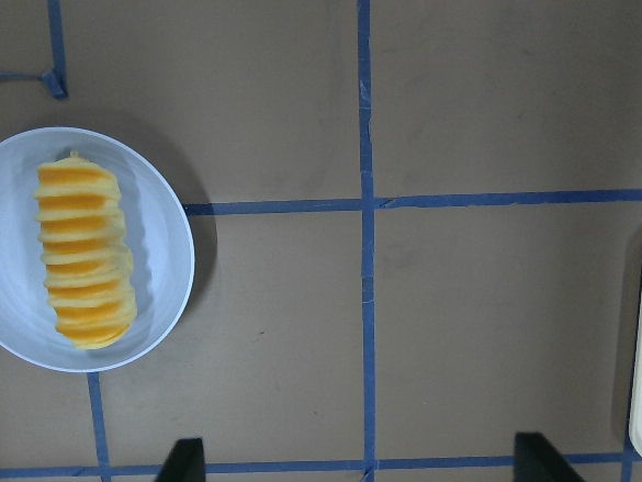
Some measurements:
Q1. From the tips of the fingers, how far forward along the approach axis is the plate @ <4, 269>? Round it.
A1. 28 cm from the fingertips.

Q2. If the gripper were to line up with the plate @ <4, 269>, would it shift left or right?
A2. Should be left.

Q3. in gripper frame, up/down to the plate @ <4, 269>? Round it.
A3. 3 cm up.

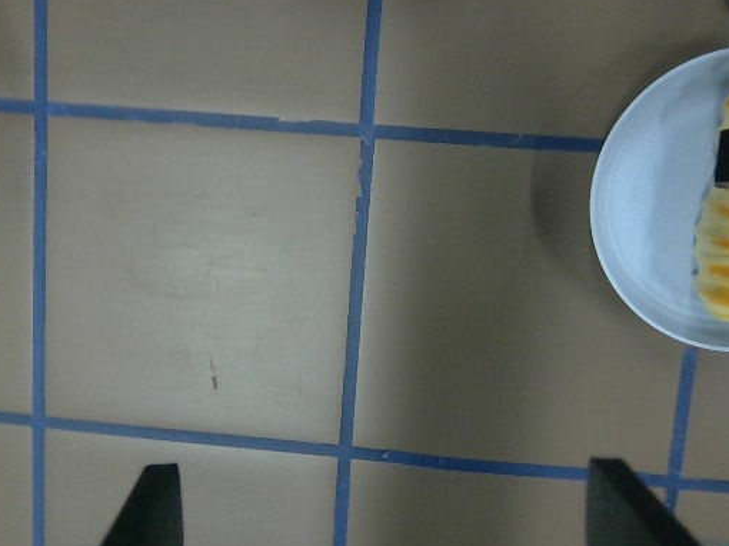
Q4. From the tips of the fingers, how far forward along the approach axis is the plate @ <656, 162>? Round it.
A4. 31 cm from the fingertips.

Q5. If the gripper were to line up with the plate @ <656, 162>, would it shift left or right?
A5. Should be right.

Q6. in gripper frame, up/down to the plate @ <656, 162>? Round it.
A6. 8 cm up.

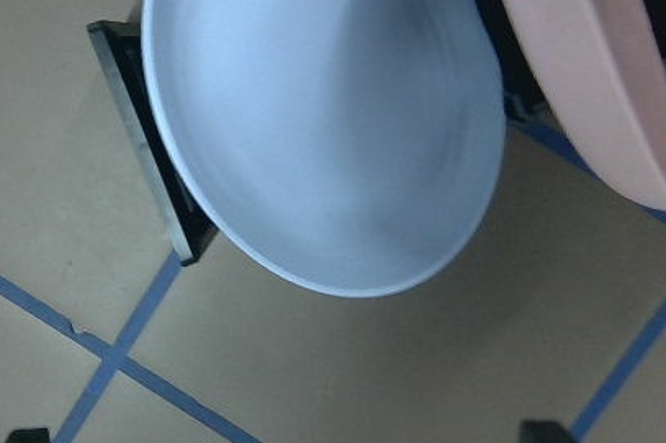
Q7. From the tips of the fingers, how far forward along the approach axis is the plate @ <323, 72>? Round it.
A7. 21 cm from the fingertips.

Q8. If the gripper were to line up with the plate @ <323, 72>, would it shift left or right?
A8. Should be right.

Q9. in gripper frame, up/down to the plate @ <323, 72>? Round it.
A9. 8 cm up.

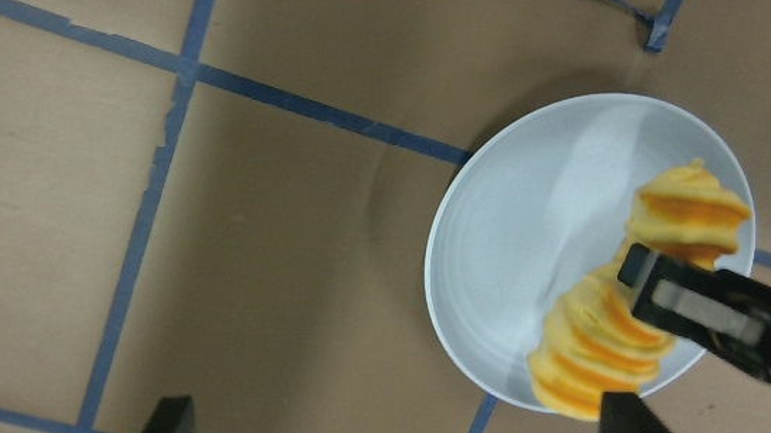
Q10. From the tips of the fingers, how far forward along the approach axis is the plate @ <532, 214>? Round it.
A10. 26 cm from the fingertips.

Q11. If the gripper were to line up with the plate, would it shift left or right?
A11. Should be right.

